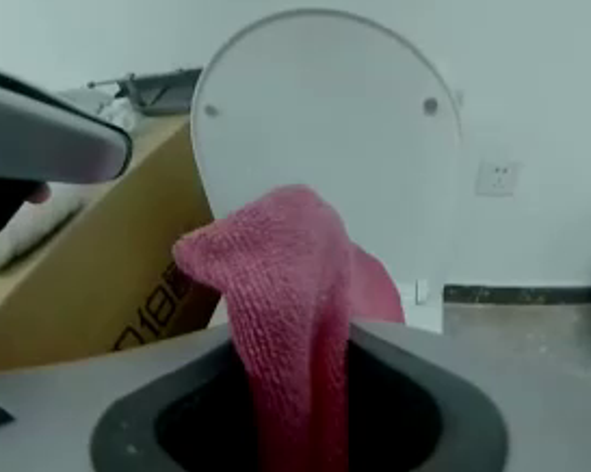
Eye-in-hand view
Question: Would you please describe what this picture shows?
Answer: A pink cloth is held up in front of a raised white lid with rounded edges, with a cardboard box on the left and a wall socket on the right.

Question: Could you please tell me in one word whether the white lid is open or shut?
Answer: Open

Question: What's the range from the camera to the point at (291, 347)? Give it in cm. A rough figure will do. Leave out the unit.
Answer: 8

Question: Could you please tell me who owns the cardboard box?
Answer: I'm sorry, but the photo doesn't show who owns the box.

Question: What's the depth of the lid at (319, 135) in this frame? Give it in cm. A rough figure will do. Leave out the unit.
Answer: 38

